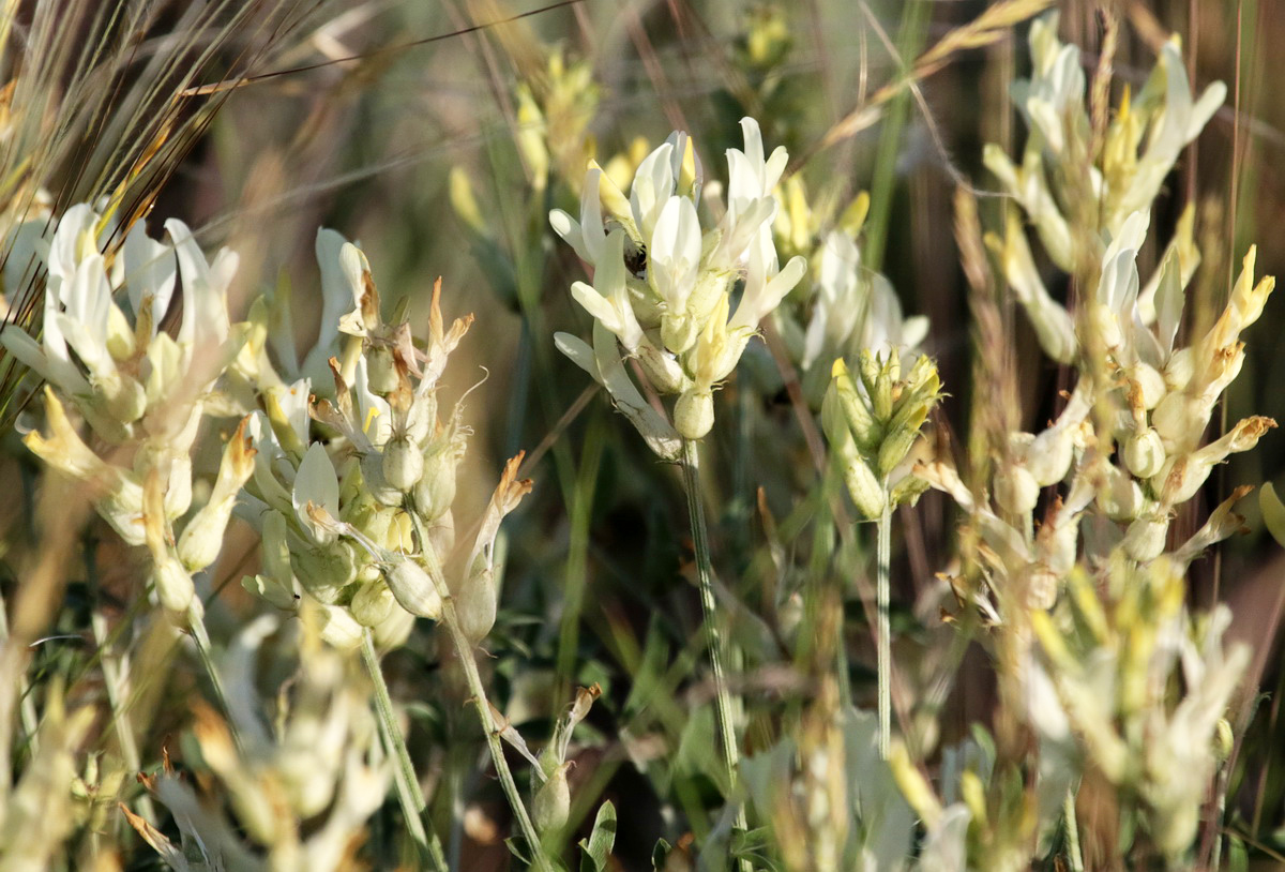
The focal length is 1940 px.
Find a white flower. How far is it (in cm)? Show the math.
Position in the image: (316, 495)
Endpoints: (314, 442), (321, 544)
Size in pixels = √((321 - 314)² + (544 - 442)²) = 102 px
Real size ≈ 1.3 cm
Distance from the camera = focal length · real size / size in pixels = 1940 · 1.3 / 102 = 24.7 cm
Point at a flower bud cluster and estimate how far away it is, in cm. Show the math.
Position in the image: (371, 479)
Endpoints: (354, 247), (381, 641)
Size in pixels = √((381 - 354)² + (641 - 247)²) = 395 px
Real size ≈ 4.9 cm
Distance from the camera = focal length · real size / size in pixels = 1940 · 4.9 / 395 = 24.1 cm
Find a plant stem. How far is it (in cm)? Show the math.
Position in the image: (709, 620)
Endpoints: (686, 439), (744, 867)
Size in pixels = √((744 - 686)² + (867 - 439)²) = 432 px
Real size ≈ 5.6 cm
Distance from the camera = focal length · real size / size in pixels = 1940 · 5.6 / 432 = 25.1 cm
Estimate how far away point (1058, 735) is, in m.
0.213
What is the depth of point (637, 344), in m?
0.249
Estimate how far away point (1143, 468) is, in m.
0.248
